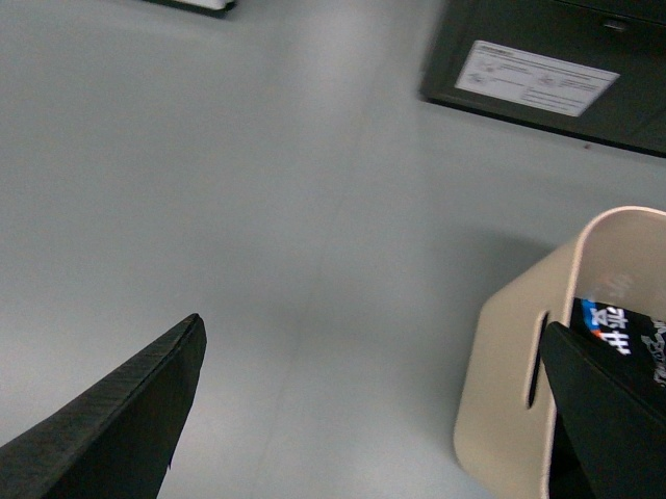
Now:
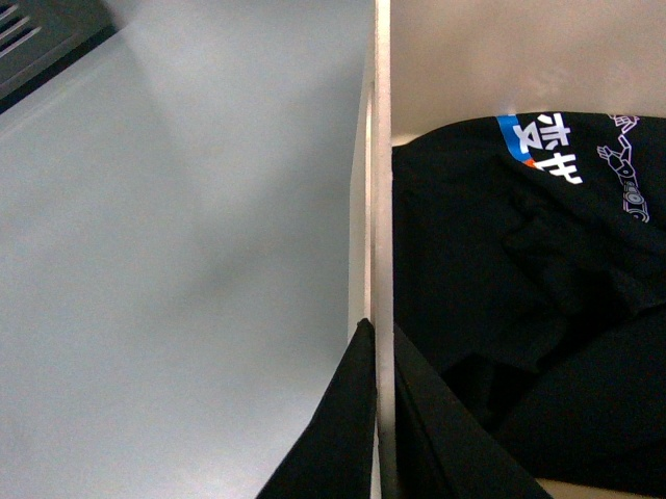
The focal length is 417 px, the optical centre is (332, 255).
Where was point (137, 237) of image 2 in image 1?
[311, 274]
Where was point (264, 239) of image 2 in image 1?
[399, 301]
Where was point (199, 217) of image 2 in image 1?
[357, 272]
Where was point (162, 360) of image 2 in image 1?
[309, 363]
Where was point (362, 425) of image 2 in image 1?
on the gripper
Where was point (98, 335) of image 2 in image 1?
[269, 333]
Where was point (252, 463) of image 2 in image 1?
[356, 455]
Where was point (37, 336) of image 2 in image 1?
[227, 321]
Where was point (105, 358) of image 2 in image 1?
[270, 350]
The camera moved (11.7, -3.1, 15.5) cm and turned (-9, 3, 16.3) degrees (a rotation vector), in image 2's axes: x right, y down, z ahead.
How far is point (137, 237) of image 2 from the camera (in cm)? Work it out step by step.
Match in image 1: (311, 274)
Lens distortion: small
Without the rotation = (311, 274) rotated by (9, -3, -16.3) degrees = (286, 217)
Parallax in x = 286 − 137 = 149 px
Pixels from centre = 286 − 332 = -46 px
Depth = (focal length × move right − pixels from centre × move ahead) / parallax = (417 × 11.7 − (-46) × 15.5) / 149 = (4878.9 − (-713)) / 149 = 5591.9 / 149 = 37.5 cm
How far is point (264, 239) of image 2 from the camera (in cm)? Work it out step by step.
Match in image 1: (399, 301)
Lens distortion: small
Without the rotation = (399, 301) rotated by (9, -3, -16.3) degrees = (378, 219)
Parallax in x = 378 − 264 = 114 px
Pixels from centre = 378 − 332 = 46 px
Depth = (focal length × move right − pixels from centre × move ahead) / parallax = (417 × 11.7 − 46 × 15.5) / 114 = (4878.9 − 713) / 114 = 4165.9 / 114 = 36.5 cm
